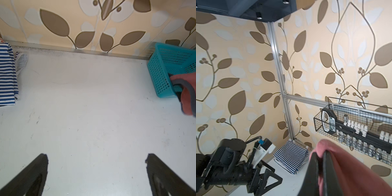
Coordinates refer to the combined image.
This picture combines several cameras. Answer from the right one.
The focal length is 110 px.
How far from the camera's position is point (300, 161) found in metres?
0.787

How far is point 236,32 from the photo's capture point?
30.24 inches

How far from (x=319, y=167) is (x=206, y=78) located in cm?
80.7

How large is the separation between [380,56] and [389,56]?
0.033 meters

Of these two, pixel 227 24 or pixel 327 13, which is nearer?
pixel 327 13

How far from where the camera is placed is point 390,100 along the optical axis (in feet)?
1.310

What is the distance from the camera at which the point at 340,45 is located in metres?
0.514

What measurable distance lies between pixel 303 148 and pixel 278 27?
87.2cm

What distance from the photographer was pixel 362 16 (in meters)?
0.406

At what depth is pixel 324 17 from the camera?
0.540 m

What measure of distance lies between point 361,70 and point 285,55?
58.3cm

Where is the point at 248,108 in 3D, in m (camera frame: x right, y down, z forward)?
(-0.303, 0.065, 0.864)

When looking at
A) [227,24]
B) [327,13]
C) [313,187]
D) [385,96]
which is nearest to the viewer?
[313,187]

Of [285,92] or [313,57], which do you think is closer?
[313,57]

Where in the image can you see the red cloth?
(349,173)

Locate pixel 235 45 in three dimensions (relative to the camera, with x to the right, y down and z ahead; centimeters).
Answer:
(-34.3, -30.7, 77.1)

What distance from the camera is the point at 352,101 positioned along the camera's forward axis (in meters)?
0.541

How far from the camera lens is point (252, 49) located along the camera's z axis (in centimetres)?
83.3
